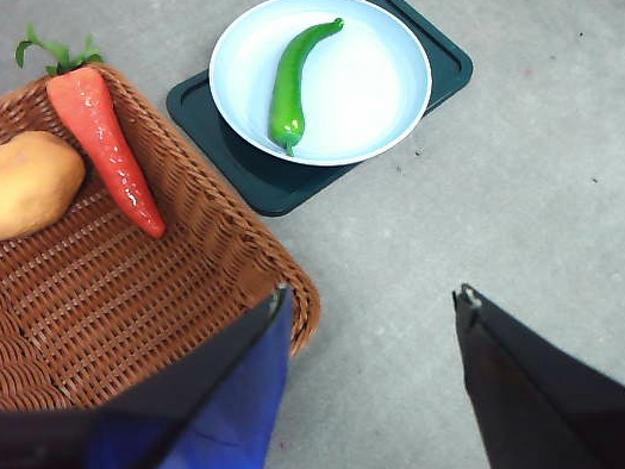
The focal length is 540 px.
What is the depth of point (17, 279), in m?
0.390
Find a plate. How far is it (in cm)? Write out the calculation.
Location: (368, 81)
Opposite edges: (210, 78), (431, 78)
Size in pixels = 431 - 210 = 221 px
Real size ~ 19.7 cm
Distance from the camera = focal length * real size / size in pixels = 540 * 19.7 / 221 = 48.1 cm
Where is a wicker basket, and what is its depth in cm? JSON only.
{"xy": [95, 304], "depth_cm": 38.8}
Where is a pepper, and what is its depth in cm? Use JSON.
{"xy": [286, 113], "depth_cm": 45.8}
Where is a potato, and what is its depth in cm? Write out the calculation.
Location: (35, 170)
Opposite edges: (35, 131), (35, 231)
Size in pixels = 231 - 131 = 100 px
Real size ~ 7.2 cm
Distance from the camera = focal length * real size / size in pixels = 540 * 7.2 / 100 = 38.9 cm
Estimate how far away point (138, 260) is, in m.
0.407
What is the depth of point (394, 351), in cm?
40.8
